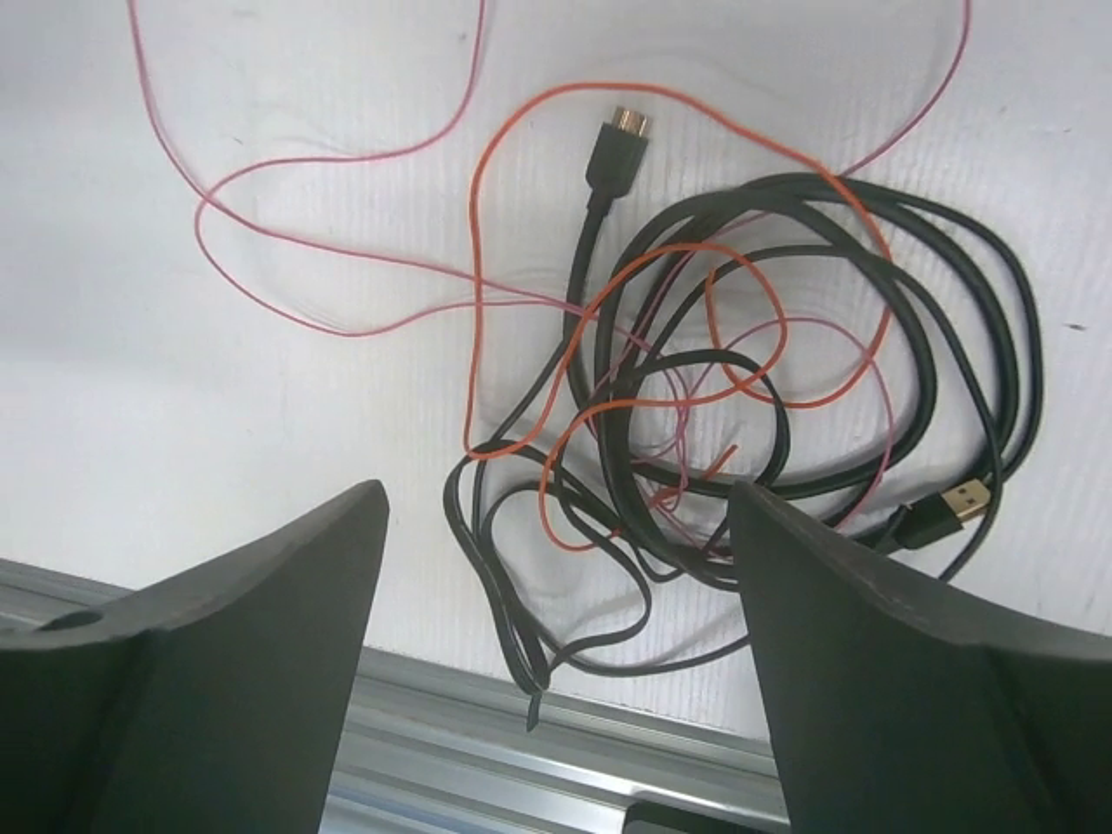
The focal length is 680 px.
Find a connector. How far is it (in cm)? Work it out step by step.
Position in the image: (622, 139)
Opposite edges: (592, 151), (638, 167)
Apparent span = sqrt((638 - 592)^2 + (167 - 151)^2) = 49 px
Physical span ≈ 1.6 cm
Distance from the camera = focal length * physical span / apparent span = 680 * 1.6 / 49 = 22.2 cm
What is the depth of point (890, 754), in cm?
7.7
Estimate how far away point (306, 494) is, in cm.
30.7
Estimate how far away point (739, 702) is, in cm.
28.0
